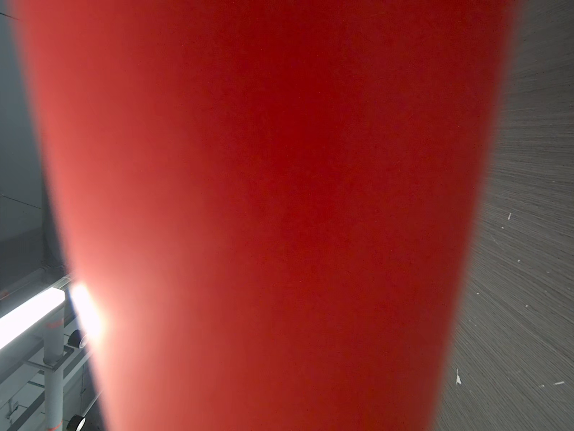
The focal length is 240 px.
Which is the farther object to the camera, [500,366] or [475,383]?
[475,383]

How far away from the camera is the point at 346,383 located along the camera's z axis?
0.090m

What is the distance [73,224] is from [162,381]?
0.045 metres

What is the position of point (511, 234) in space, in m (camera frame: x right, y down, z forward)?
(0.331, 0.026, 0.383)

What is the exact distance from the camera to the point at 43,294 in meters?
0.638

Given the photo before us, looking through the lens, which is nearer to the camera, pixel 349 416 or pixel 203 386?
pixel 349 416

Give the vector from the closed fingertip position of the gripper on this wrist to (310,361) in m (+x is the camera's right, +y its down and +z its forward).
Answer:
(0.013, -0.010, -0.021)

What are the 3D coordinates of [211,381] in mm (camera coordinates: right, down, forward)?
(-22, 44, 67)

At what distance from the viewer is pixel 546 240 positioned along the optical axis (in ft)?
1.108

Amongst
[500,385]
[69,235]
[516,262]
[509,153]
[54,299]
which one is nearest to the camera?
[69,235]

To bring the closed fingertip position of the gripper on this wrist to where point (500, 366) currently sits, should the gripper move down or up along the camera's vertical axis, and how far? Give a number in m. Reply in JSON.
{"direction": "down", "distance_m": 0.139}

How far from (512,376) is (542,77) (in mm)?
414

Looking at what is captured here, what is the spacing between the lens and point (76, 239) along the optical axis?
0.058 metres

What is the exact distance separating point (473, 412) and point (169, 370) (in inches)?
18.65

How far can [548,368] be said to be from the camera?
29.8cm

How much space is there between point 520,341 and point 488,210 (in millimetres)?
191

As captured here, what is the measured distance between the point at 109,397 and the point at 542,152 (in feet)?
1.759

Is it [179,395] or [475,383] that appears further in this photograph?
[475,383]

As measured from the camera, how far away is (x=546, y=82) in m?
0.398

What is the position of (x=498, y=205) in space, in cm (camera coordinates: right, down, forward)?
(34.1, -1.5, 41.7)

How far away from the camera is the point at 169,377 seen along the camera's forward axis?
2.52 inches

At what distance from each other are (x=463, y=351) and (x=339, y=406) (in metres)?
0.459

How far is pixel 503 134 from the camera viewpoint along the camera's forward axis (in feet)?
1.461

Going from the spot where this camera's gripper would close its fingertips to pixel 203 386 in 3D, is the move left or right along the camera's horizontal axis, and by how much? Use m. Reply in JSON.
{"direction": "left", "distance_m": 0.023}

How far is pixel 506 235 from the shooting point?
1.279 feet

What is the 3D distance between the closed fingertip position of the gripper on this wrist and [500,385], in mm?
409

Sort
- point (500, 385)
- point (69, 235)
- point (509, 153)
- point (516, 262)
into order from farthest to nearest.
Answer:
point (509, 153) > point (516, 262) > point (500, 385) > point (69, 235)
